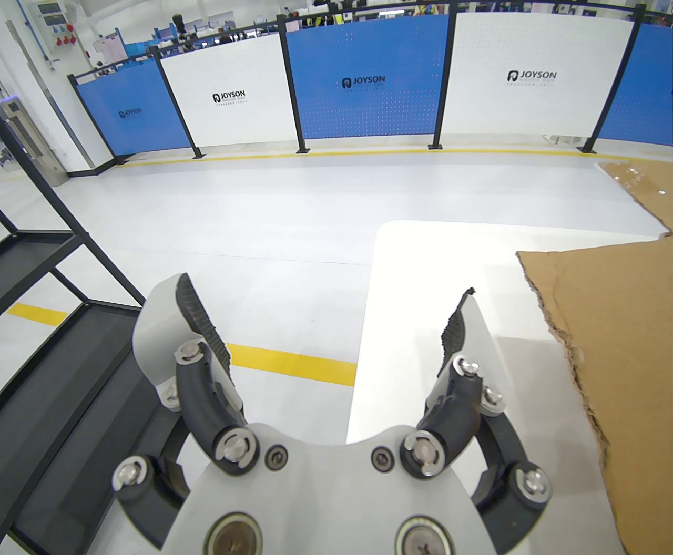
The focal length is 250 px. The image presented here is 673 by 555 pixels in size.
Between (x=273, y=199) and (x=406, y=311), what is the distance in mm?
1988

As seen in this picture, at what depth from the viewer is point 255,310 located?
1.303 metres

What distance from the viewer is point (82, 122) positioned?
292.1cm

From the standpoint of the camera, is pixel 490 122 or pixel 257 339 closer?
pixel 257 339

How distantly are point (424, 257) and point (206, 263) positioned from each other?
1.522 metres

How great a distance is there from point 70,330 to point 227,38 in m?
2.877

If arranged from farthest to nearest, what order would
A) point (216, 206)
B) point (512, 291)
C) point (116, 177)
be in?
1. point (116, 177)
2. point (216, 206)
3. point (512, 291)

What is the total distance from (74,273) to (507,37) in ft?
12.318

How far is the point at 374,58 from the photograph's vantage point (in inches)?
82.69

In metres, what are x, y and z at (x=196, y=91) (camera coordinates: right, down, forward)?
(-1.379, -2.046, 2.553)

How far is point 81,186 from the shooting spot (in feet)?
9.426

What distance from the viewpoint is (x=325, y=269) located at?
4.813 ft

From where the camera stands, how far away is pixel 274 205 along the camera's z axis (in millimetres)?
2021

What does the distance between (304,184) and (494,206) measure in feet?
4.912

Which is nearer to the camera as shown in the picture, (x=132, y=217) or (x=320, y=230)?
(x=320, y=230)

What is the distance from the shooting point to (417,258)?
1.318ft

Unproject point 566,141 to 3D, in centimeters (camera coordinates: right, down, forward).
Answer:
(232.5, -139.1, 225.1)

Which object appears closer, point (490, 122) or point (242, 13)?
point (490, 122)

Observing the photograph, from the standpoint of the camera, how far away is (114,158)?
332.9 centimetres

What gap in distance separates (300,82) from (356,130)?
0.692 m

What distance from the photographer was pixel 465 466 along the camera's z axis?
216 mm

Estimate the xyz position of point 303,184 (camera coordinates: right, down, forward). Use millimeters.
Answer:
(-203, -881, 2221)

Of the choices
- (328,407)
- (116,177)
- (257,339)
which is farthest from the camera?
(116,177)
